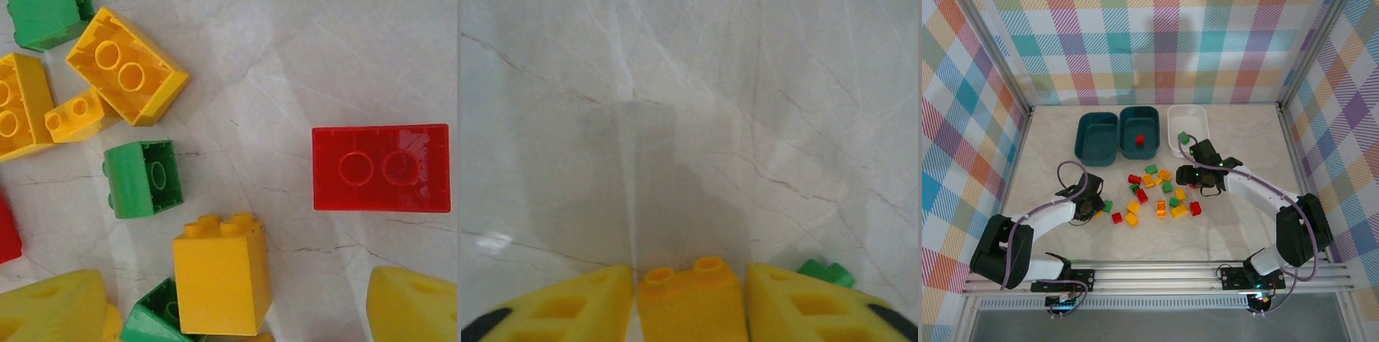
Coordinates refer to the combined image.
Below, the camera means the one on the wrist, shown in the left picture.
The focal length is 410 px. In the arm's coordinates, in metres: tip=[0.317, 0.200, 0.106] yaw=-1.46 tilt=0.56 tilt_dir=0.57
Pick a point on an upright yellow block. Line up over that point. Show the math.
Upright yellow block: pixel (223, 272)
Spot straight below the gripper: (290, 221)
Error right in the image ~ -0.023 m
Error up in the image ~ -0.016 m
Image right, in the arm's axes = (cos(yaw), sin(yaw)) = (cos(-1.46), sin(-1.46)) = (0.111, -0.994)
Image up, in the arm's axes = (-sin(yaw), cos(yaw)) = (0.994, 0.111)
Move = error right * image right + error up * image up = -0.023 * (0.111, -0.994) + (-0.016) * (0.994, 0.111) = (-0.018, 0.021) m
Target = tip + move = (0.317, 0.200) + (-0.018, 0.021) = (0.299, 0.221) m
Distance to move = sqrt((-0.018)**2 + 0.021**2) = 0.028 m
Already lined up (within 0.02 m)? 0.028 >= 0.02, so no
